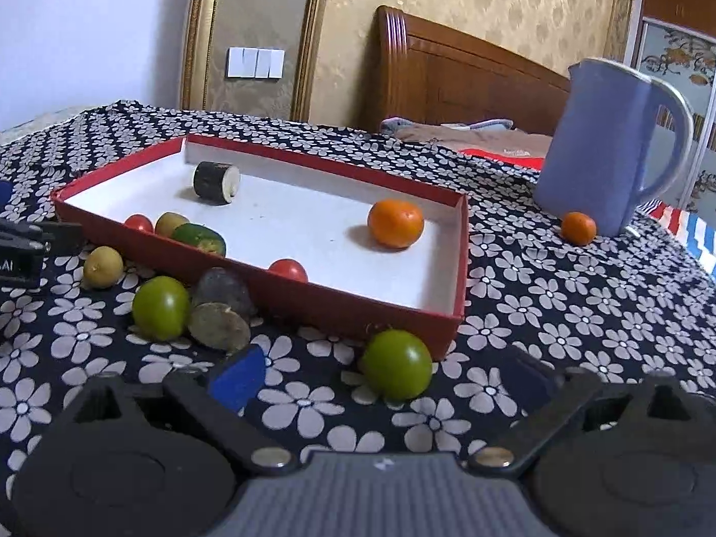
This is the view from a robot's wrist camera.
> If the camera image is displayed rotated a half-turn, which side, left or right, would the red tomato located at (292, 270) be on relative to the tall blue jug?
right
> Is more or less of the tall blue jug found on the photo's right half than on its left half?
more
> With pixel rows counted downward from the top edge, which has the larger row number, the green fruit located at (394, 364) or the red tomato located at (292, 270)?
the green fruit
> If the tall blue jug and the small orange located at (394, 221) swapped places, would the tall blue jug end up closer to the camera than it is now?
yes
